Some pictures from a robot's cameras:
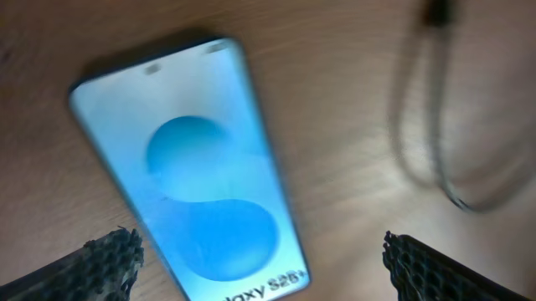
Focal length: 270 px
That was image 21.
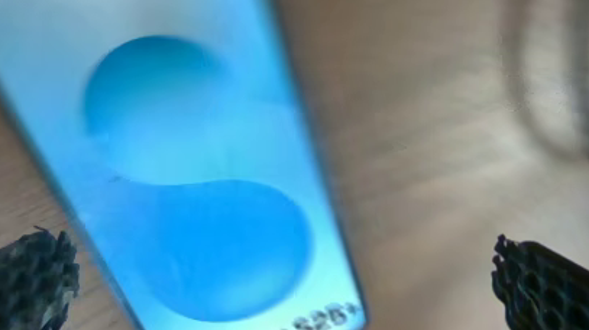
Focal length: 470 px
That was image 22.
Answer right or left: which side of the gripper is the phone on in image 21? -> Left
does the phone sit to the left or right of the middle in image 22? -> Left
